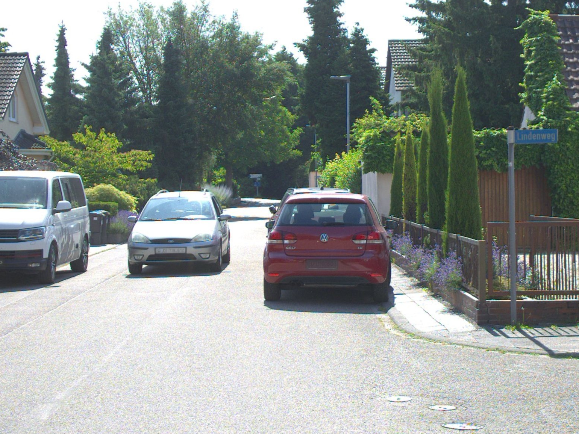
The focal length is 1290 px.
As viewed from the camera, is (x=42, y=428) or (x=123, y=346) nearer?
(x=42, y=428)

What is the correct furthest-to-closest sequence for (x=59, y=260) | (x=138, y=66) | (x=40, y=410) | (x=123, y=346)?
1. (x=138, y=66)
2. (x=59, y=260)
3. (x=123, y=346)
4. (x=40, y=410)

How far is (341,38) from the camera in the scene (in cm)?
6926

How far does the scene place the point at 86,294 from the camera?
1949 centimetres

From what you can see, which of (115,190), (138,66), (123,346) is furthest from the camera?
(138,66)

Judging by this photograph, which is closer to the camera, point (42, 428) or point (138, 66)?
point (42, 428)

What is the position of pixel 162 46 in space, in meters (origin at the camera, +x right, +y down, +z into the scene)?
(-6.51, -8.65, 65.70)

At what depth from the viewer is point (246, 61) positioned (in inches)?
2670

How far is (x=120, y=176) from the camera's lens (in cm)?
4888

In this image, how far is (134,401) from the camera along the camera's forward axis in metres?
9.43

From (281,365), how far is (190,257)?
40.1ft

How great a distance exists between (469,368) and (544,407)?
6.89 ft

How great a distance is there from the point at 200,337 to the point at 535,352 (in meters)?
3.48

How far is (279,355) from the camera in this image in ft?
39.8

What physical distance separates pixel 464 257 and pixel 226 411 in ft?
25.9

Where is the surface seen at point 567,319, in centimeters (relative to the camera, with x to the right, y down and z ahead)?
(306, 112, 1420)

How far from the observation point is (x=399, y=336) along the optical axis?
1384cm

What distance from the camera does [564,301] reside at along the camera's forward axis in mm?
15461

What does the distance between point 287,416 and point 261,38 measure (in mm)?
59751

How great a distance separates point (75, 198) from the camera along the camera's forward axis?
76.1 feet

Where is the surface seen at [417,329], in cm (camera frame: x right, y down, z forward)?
(145, 126, 1460)

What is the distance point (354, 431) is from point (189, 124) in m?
55.2

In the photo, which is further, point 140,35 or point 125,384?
point 140,35
